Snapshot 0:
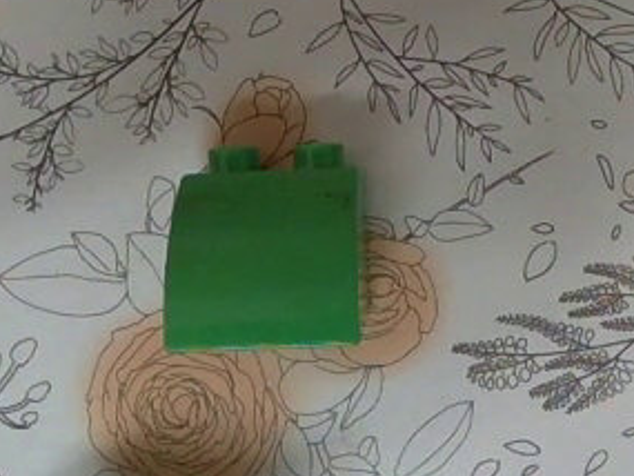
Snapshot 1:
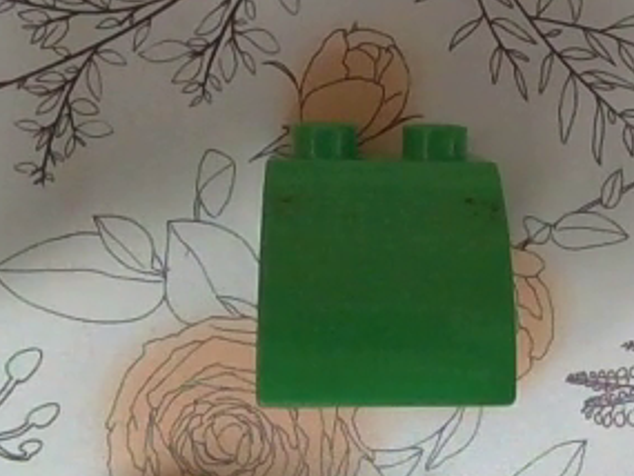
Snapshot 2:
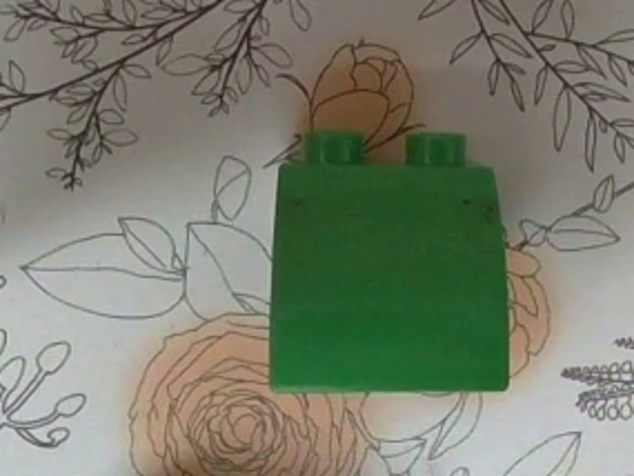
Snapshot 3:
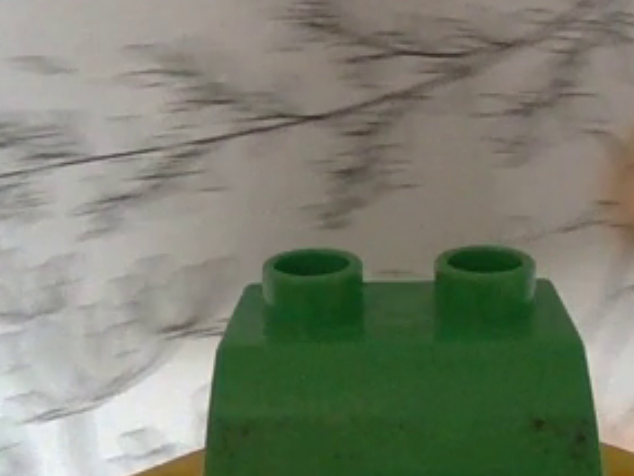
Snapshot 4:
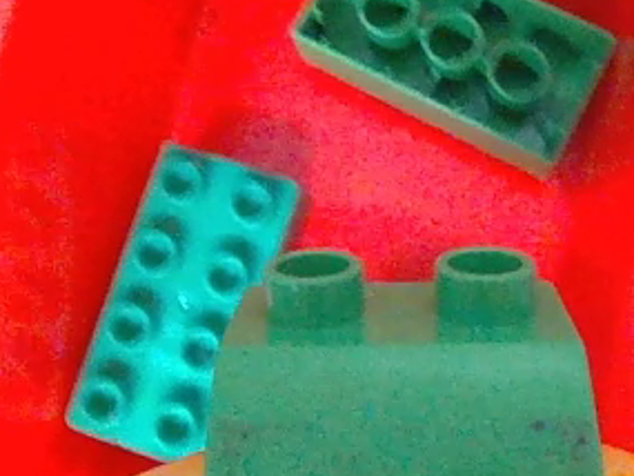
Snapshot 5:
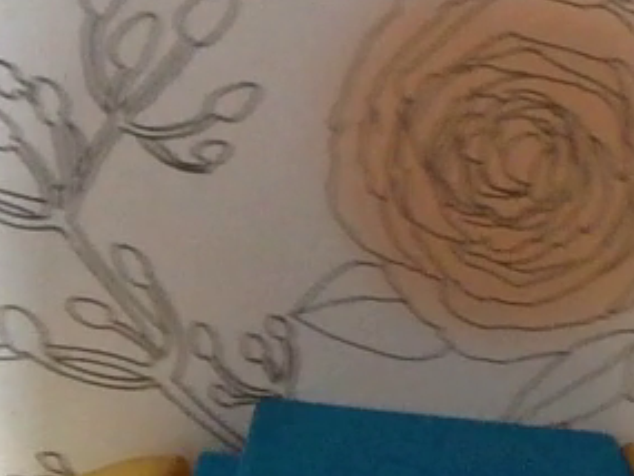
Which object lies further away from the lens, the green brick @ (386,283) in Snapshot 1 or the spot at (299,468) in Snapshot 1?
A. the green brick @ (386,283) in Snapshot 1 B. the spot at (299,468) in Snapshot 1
B.

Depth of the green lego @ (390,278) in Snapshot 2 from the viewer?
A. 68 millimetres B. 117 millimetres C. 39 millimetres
B.

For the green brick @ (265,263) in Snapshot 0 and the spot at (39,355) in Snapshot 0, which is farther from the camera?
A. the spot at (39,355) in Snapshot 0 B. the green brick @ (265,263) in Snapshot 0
A.

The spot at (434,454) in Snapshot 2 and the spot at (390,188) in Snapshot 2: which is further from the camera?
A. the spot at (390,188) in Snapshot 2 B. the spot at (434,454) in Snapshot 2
B.

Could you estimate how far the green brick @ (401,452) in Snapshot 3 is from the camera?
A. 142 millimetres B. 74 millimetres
B.

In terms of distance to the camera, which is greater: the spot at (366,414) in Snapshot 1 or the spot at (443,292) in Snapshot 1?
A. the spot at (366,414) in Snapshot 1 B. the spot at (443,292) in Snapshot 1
A.

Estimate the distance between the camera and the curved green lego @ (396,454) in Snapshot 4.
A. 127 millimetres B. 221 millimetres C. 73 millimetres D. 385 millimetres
C.

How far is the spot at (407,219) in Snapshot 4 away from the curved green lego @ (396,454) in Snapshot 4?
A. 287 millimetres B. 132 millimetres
B.

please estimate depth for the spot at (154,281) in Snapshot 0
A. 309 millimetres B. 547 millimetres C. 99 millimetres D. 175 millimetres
D.

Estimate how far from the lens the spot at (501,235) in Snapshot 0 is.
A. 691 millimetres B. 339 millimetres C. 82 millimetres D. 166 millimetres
D.

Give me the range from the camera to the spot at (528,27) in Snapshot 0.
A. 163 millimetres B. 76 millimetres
A.

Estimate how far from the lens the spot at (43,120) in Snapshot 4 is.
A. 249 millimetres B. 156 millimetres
B.

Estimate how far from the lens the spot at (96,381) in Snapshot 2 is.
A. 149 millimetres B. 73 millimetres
A.

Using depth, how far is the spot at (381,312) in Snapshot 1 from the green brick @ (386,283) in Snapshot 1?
4 millimetres.

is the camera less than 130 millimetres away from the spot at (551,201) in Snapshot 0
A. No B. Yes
A.

